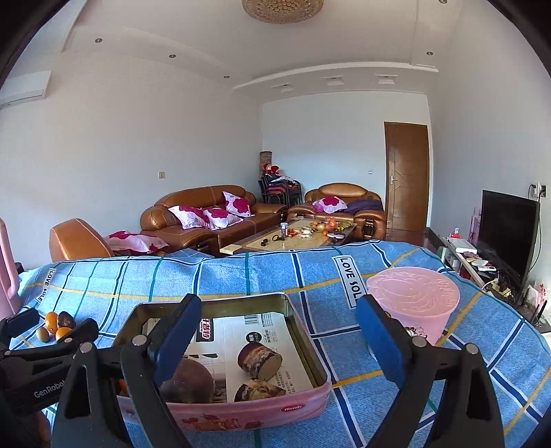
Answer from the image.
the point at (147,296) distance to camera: 0.9 feet
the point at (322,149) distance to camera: 12.8 feet
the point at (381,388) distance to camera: 0.5 feet
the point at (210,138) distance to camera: 10.0 feet
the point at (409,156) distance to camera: 10.7 feet
